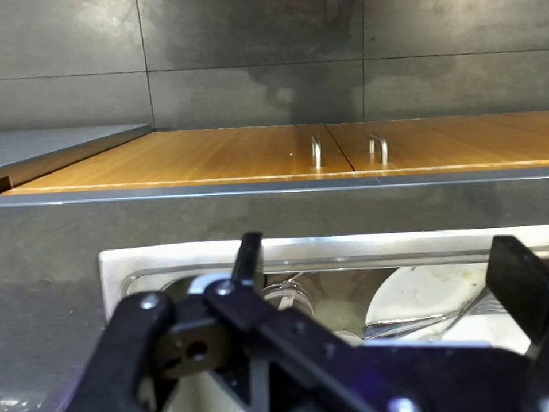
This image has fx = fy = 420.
How far from the surface at x=254, y=329 is the surface at x=324, y=133? Use a full sentence. -> Measured in 3D, the distance from the surface at x=324, y=133 to the surface at x=254, y=329 is 88.6 cm.
Figure out whether the surface at x=348, y=158 or the surface at x=324, y=133 is nearer the camera. Use a full sentence. -> Of the two, the surface at x=324, y=133 and the surface at x=348, y=158, the one nearest the camera is the surface at x=348, y=158.
From where the camera stands, is the surface at x=449, y=329 or the surface at x=190, y=79 closer? Use a full sentence. -> From the camera's viewpoint, the closer of the surface at x=449, y=329 and the surface at x=190, y=79 is the surface at x=449, y=329.
What's the camera depth reading for the surface at x=452, y=47? Use a full sentence. -> Along the camera's viewing axis, the surface at x=452, y=47 is 114.7 cm out.
please estimate depth for the surface at x=254, y=329
Use a full sentence. -> Measured from the camera, the surface at x=254, y=329 is 9.2 cm away.
What is the true 3D distance from the surface at x=449, y=329 to the surface at x=452, y=47? Use a full sentence. -> Going straight from the surface at x=449, y=329 to the surface at x=452, y=47 covers 89.1 cm.
Tell me the distance from the viewpoint to the surface at x=345, y=54. Use a full sentence. -> The picture puts the surface at x=345, y=54 at a depth of 116.8 cm.
distance the surface at x=348, y=158 and the surface at x=345, y=54
Use a full sentence. -> The distance separating the surface at x=348, y=158 and the surface at x=345, y=54 is roughly 64.6 cm.
